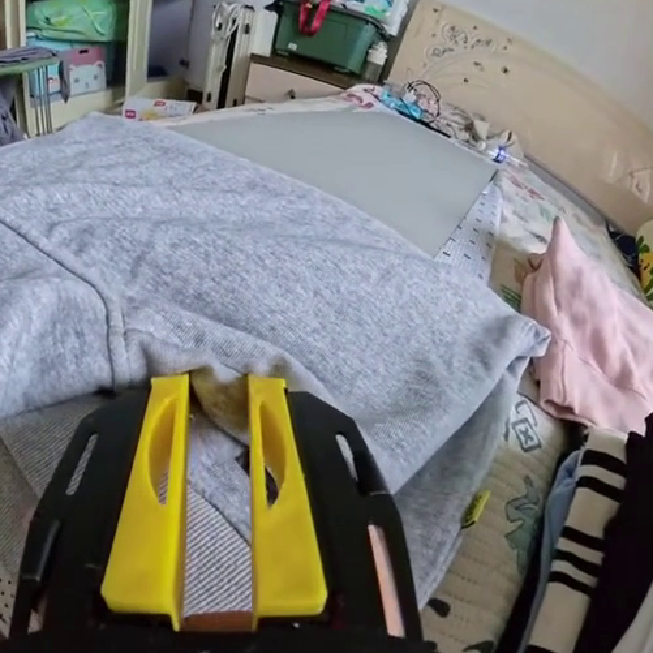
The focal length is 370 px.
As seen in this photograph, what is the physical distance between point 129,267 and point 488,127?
2064mm

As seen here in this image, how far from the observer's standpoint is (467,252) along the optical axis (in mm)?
597

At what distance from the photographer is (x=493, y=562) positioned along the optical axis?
0.244 m

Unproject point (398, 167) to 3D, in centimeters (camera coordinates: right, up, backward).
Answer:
(17.4, 35.6, -81.2)

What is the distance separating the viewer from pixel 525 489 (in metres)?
0.306

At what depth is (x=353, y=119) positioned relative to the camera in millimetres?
1138

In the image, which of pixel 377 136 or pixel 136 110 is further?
pixel 136 110

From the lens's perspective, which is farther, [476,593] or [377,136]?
[377,136]

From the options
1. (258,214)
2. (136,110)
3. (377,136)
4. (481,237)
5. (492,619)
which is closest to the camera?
(492,619)

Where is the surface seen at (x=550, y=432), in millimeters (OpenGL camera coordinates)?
(255, -102, -370)

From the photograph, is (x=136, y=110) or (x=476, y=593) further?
(x=136, y=110)

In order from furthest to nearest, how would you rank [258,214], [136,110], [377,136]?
1. [136,110]
2. [377,136]
3. [258,214]

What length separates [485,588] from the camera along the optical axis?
0.740 ft

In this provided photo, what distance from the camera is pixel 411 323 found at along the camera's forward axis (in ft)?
1.097

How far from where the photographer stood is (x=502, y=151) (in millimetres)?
1649

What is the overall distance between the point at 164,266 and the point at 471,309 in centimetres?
29.8

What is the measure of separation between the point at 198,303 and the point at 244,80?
92.50 inches

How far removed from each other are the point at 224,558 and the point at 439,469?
0.169m

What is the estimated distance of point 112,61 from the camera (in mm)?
2006

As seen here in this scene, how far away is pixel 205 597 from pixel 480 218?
0.827m

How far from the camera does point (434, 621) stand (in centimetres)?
19.7

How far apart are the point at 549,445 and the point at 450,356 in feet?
0.548

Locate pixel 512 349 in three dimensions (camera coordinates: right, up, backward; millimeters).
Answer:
(188, -17, -354)
